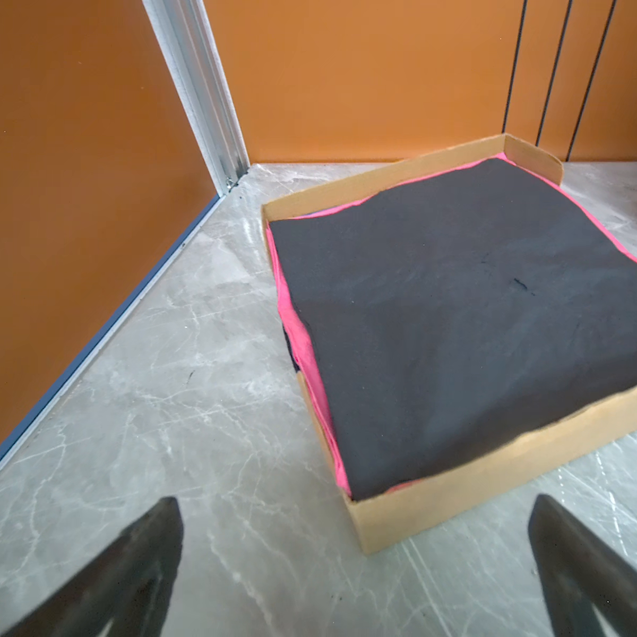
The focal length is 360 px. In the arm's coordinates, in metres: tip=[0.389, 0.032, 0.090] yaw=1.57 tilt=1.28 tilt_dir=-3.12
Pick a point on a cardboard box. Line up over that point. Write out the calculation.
Cardboard box: at (403, 511)
Going straight down, the gripper lands at: (374, 585)
Gap right in the image ~ 0.013 m
Gap up in the image ~ 0.014 m
Image right, in the arm's axes = (cos(yaw), sin(yaw)) = (cos(1.57), sin(1.57)) = (0.001, 1.000)
Image up, in the arm's axes = (-sin(yaw), cos(yaw)) = (-1.000, 0.001)
Move = gap right * image right + gap up * image up = 0.013 * (0.001, 1.000) + 0.014 * (-1.000, 0.001) = (-0.014, 0.013) m
New position = tip + move = (0.389, 0.032) + (-0.014, 0.013) = (0.375, 0.045) m
Distance to move = sqrt((-0.014)**2 + 0.013**2) = 0.019 m
Lined up to begin with (within 0.02 m)? 0.019 < 0.02, so yes
